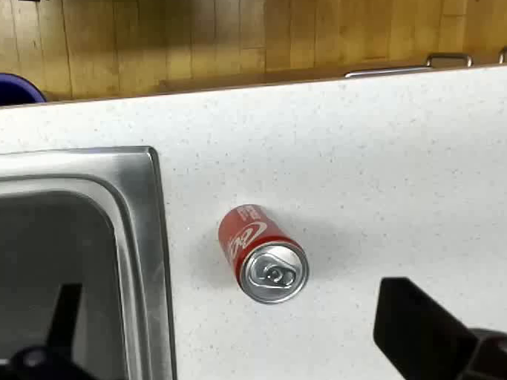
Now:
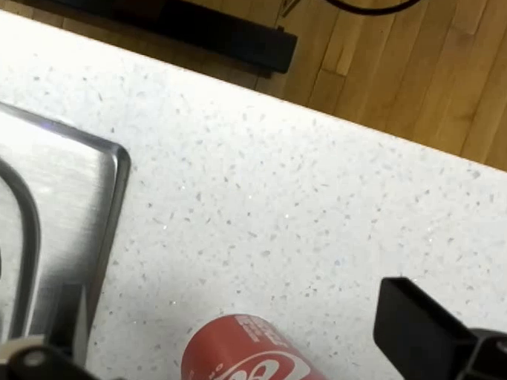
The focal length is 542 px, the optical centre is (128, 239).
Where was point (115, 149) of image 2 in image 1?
[147, 149]
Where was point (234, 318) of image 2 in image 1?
[236, 210]
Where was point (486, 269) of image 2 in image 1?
[367, 133]
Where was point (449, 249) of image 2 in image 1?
[342, 131]
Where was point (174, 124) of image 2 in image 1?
[172, 124]
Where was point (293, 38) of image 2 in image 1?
out of view
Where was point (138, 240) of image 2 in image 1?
[175, 188]
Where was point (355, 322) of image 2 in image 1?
[303, 187]
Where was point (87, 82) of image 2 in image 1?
[121, 121]
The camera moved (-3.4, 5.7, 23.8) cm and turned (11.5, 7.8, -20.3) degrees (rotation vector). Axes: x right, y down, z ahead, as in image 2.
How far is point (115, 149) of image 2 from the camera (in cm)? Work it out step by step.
Match in image 1: (147, 149)
Lens distortion: small
With the camera's turn undone = (147, 149) rotated by (-11.5, -7.8, 20.3) degrees = (85, 256)
Parallax in y = 256 - 149 = 107 px
Pixels from centre = 256 - 239 = 17 px
Depth = (focal length · move down - pixels from centre · move ahead) / parallax = (542 · 5.7 - 17 · 23.8) / 107 = (3089.4 - 404.6) / 107 = 2684.8 / 107 = 25.1 cm
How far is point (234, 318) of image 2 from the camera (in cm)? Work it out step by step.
Match in image 1: (236, 210)
Lens distortion: small
With the camera's turn undone = (236, 210) rotated by (-11.5, -7.8, 20.3) degrees = (147, 343)
Parallax in x = 147 - 234 = -87 px
Pixels from centre = 147 - 128 = 19 px
Depth = (focal length · move right - pixels from centre · move ahead) / parallax = (542 · (-3.4) - 19 · 23.8) / (-87) = (-1842.8 - 452.2) / (-87) = -2295 / (-87) = 26.4 cm
